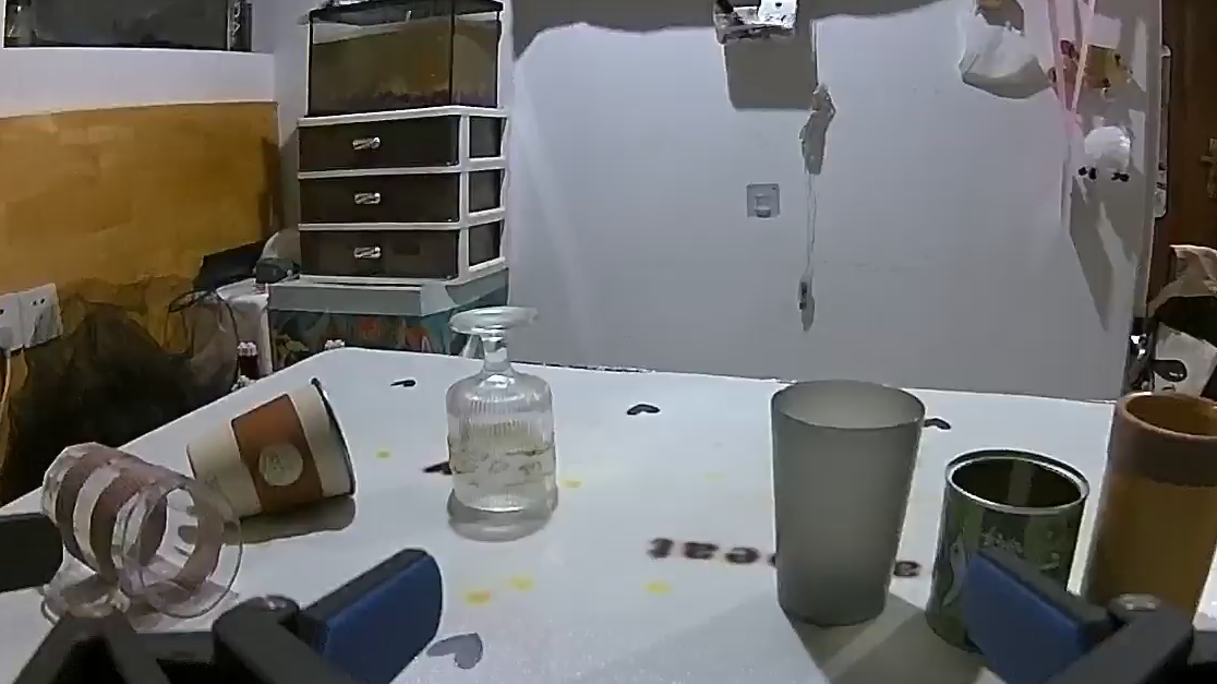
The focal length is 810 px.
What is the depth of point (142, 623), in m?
0.346
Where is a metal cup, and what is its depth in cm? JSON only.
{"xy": [1010, 515], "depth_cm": 34.5}
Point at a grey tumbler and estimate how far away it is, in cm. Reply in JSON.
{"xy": [846, 442], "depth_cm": 36.3}
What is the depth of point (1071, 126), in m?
1.202
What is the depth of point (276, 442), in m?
0.463
